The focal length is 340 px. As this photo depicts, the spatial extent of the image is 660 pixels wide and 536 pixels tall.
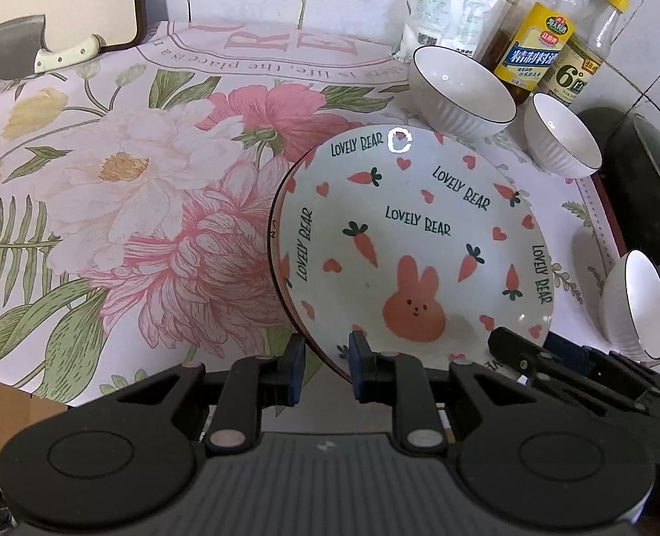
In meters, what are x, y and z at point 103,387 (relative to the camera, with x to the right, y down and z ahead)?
(-0.152, 0.081, 0.179)

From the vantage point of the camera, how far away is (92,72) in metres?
0.28

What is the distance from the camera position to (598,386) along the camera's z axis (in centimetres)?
11.4

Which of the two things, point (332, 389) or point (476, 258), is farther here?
point (476, 258)

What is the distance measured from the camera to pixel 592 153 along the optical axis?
0.32 meters

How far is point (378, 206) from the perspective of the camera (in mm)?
237

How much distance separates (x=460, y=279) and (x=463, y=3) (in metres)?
0.34

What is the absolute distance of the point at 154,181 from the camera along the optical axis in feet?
0.79

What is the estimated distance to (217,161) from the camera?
0.26m

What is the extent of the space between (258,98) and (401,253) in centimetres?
20.6

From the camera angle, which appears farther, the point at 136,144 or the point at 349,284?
the point at 136,144

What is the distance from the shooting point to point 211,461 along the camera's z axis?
53 millimetres

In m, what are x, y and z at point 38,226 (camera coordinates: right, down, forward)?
(-0.250, -0.034, 0.207)

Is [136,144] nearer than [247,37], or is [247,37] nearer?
[136,144]

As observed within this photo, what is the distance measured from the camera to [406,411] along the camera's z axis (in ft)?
0.23

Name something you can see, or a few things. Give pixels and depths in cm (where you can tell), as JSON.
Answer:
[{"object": "black wok", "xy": [644, 186]}, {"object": "cleaver", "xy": [17, 52]}, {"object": "dark-rimmed plate", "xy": [274, 237], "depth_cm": 17.7}, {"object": "rabbit-and-carrot plate", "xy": [410, 235], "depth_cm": 23.5}]

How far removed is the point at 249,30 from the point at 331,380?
1.342ft

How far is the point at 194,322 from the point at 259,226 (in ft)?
0.28
